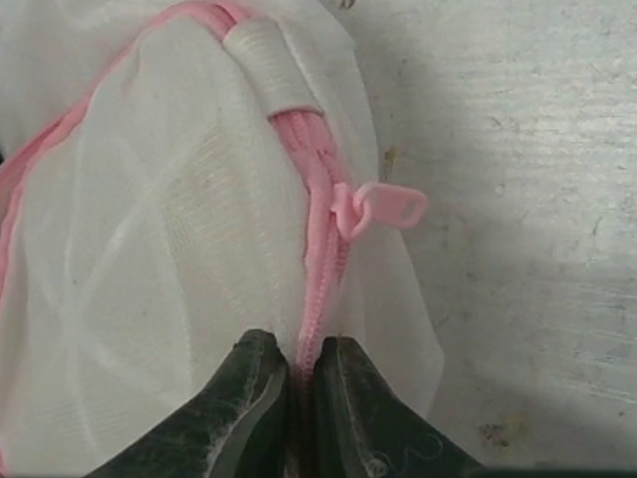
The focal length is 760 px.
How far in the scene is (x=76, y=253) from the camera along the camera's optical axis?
0.180 m

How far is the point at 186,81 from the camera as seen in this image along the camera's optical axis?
157 mm

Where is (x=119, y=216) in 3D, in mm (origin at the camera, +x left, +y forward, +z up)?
(44, 167, 5)

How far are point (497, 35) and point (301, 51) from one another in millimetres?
43

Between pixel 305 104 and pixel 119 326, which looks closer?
pixel 305 104

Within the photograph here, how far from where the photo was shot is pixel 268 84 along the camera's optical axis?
0.481 feet

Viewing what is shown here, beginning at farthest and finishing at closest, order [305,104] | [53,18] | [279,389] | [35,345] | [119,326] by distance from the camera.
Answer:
[53,18] > [35,345] > [119,326] > [305,104] > [279,389]

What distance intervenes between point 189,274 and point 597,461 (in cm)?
8.7

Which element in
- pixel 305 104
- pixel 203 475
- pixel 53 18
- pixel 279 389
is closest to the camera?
pixel 203 475

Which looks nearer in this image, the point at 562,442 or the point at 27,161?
the point at 562,442

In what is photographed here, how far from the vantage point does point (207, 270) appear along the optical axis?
14.9 cm

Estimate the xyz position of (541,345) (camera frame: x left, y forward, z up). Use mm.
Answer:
(-44, 151, -21)

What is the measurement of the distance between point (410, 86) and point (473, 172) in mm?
26

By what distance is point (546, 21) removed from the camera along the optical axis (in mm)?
154

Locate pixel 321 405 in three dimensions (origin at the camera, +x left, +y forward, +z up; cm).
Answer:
(0.0, 11.6, -2.6)

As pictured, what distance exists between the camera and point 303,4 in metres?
0.167

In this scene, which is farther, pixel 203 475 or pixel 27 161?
pixel 27 161

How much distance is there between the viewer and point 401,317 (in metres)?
0.158

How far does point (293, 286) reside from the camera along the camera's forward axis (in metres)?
0.136

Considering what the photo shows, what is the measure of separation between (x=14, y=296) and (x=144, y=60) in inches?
2.95

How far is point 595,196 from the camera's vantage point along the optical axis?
14.6 centimetres

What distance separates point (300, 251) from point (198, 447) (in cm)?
5.5

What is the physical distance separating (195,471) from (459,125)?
0.109 metres
